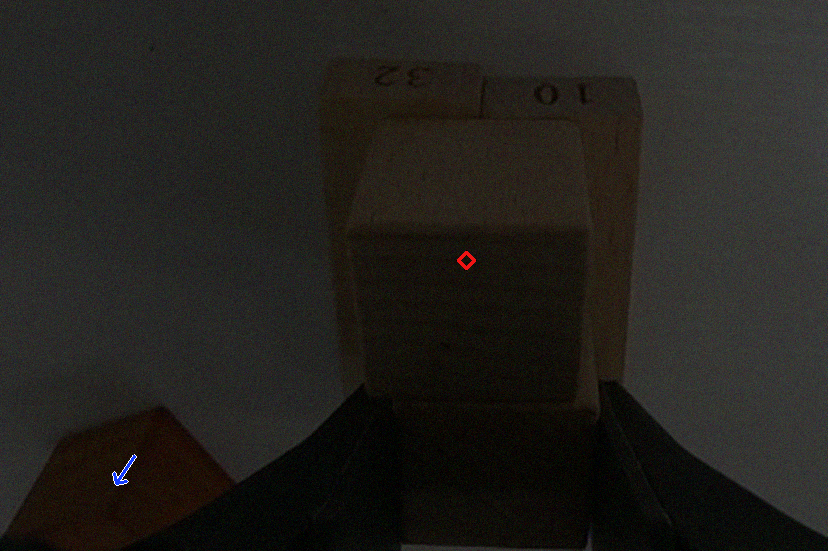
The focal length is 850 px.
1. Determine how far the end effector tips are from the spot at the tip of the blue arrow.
about 81 mm
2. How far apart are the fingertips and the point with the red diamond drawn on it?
about 49 mm
